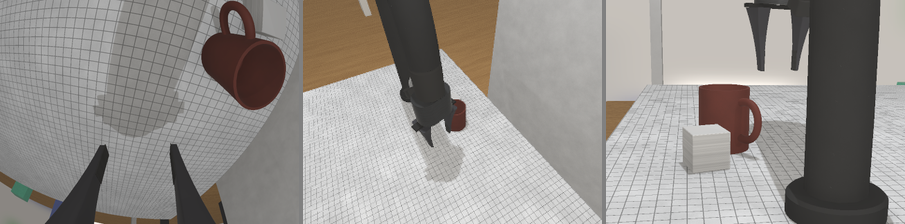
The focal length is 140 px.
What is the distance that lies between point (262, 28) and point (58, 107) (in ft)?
1.015

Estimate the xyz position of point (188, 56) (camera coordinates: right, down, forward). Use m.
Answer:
(0.050, -0.071, 0.170)

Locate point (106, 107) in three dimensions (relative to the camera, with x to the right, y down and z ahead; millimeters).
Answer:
(-65, -7, 211)

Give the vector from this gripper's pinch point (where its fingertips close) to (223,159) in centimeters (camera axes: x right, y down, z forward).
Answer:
(17.7, 7.4, 16.3)

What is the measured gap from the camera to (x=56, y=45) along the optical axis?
156mm

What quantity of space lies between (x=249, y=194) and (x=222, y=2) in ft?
2.449

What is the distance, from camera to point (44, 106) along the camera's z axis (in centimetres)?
20.8

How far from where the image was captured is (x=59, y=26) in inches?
5.56

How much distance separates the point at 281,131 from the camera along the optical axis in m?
0.416

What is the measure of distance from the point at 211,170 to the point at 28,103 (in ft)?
1.390

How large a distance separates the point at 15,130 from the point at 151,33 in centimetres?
37.3

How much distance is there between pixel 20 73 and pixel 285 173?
2.717ft

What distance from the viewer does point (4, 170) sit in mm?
391

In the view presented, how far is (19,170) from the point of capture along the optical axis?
358 mm

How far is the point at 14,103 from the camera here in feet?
0.665

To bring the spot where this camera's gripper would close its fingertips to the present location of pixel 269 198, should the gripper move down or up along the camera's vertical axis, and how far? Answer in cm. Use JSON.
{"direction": "down", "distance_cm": 32.6}

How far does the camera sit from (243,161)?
1.996ft

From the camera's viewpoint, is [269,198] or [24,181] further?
[24,181]

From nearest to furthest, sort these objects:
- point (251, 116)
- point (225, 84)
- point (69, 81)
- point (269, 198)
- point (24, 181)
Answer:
1. point (225, 84)
2. point (69, 81)
3. point (251, 116)
4. point (269, 198)
5. point (24, 181)

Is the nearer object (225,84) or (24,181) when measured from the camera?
(225,84)

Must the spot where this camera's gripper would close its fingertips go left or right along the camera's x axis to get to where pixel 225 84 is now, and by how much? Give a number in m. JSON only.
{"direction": "right", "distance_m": 0.081}

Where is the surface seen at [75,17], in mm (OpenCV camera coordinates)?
(-94, -120, 138)

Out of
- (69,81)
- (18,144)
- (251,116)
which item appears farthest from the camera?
(18,144)

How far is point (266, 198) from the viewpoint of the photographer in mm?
382

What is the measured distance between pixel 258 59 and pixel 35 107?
0.358 metres

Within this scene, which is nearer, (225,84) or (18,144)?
(225,84)

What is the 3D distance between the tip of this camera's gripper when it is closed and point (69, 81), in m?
0.148
